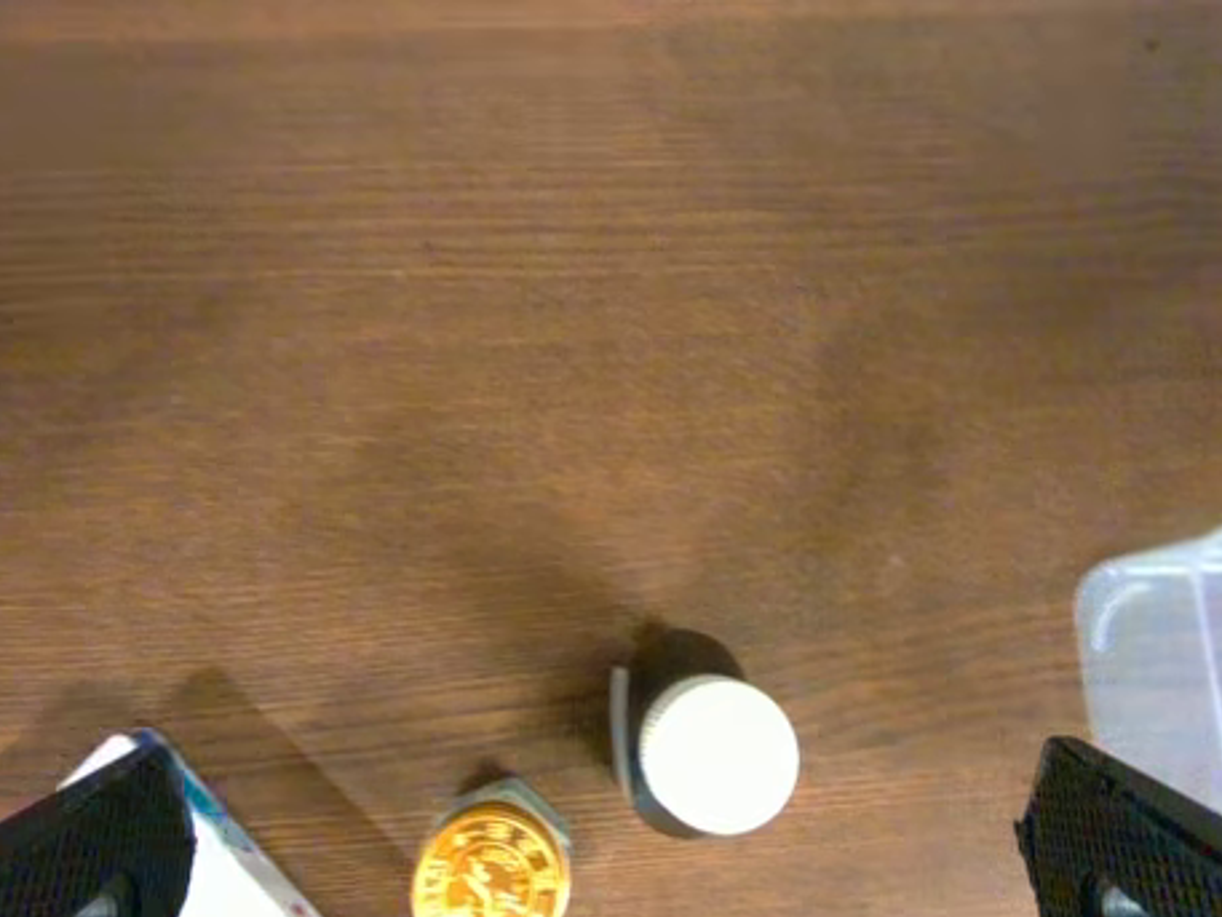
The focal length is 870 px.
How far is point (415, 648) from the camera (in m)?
0.28
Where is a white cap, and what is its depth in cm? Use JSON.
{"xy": [723, 757], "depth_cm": 17.4}
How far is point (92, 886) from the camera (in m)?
0.08
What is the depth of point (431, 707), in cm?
27.8
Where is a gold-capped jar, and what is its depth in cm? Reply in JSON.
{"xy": [490, 886], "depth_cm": 22.0}
